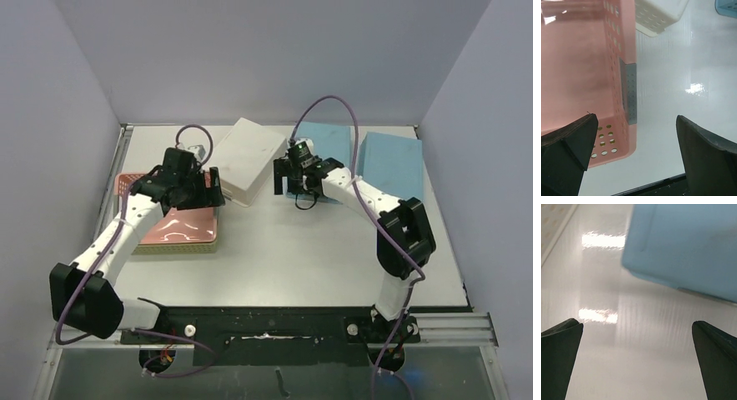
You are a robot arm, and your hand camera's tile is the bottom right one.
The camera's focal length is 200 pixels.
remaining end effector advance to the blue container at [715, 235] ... 3.6cm
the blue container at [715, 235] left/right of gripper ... Right
